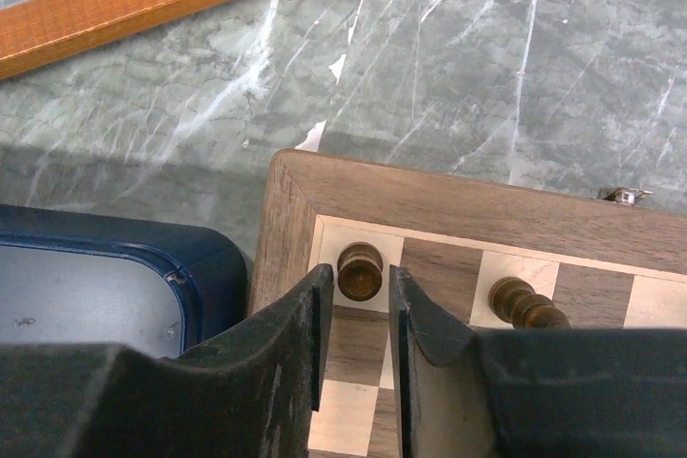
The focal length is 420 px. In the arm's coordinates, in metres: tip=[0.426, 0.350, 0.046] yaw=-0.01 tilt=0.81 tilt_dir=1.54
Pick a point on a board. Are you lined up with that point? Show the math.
Board: at (667, 279)
Going straight down, the gripper lands at: (360, 276)
Gap right in the picture ≈ 0.121 m
Gap up in the picture ≈ -0.003 m
Picture right, in the arm's axes = (cos(yaw), sin(yaw)) = (cos(-0.01), sin(-0.01)) = (1.000, -0.010)
Picture up, in the arm's axes = (-sin(yaw), cos(yaw)) = (0.010, 1.000)
Move = gap right × picture right + gap up × picture up = 0.121 × (1.000, -0.010) + (-0.003) × (0.010, 1.000) = (0.121, -0.004) m
Goal = tip + move = (0.426, 0.350) + (0.121, -0.004) = (0.547, 0.346) m
Length of the move = √(0.121² + (-0.004)²) = 0.121 m
Lined up (within 0.02 m)? 0.121 ≥ 0.02, so no
